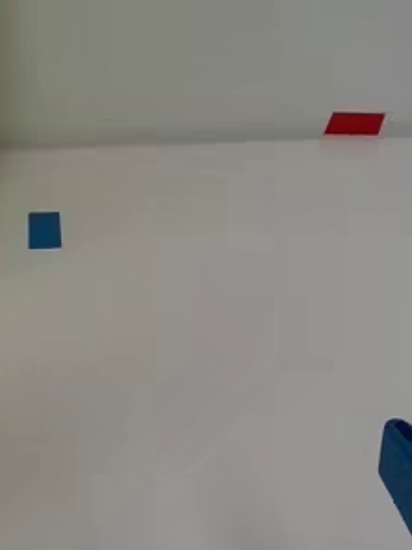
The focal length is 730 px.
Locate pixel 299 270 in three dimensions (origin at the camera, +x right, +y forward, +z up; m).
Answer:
(0.052, 0.418, 0.003)

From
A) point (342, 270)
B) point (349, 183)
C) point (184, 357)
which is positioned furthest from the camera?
point (349, 183)

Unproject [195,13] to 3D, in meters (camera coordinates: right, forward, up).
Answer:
(-0.007, 0.465, 0.169)

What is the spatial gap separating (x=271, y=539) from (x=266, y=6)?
33.9 centimetres

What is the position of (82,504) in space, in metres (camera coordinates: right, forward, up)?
(-0.047, 0.278, -0.087)

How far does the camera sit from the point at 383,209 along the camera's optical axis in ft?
1.588

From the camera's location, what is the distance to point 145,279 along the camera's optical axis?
394 millimetres

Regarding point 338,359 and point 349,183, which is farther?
point 349,183

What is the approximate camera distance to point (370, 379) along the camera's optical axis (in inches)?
13.94

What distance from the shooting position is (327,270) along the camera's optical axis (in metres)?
0.421

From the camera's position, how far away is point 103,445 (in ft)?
0.992

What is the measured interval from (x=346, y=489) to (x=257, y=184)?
0.239 metres

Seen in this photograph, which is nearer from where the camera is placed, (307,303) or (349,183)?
(307,303)

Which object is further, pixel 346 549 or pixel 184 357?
pixel 184 357

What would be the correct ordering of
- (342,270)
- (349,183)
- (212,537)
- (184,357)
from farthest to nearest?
1. (349,183)
2. (342,270)
3. (184,357)
4. (212,537)

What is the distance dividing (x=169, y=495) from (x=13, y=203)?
0.224 metres

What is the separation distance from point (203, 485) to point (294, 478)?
1.47 inches

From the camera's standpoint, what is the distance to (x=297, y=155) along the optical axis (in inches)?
20.93

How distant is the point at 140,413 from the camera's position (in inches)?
12.55

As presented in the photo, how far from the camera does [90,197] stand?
17.86 inches

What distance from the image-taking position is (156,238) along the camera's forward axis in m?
0.426

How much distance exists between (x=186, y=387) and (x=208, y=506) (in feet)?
0.205

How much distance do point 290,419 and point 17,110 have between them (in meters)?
0.278
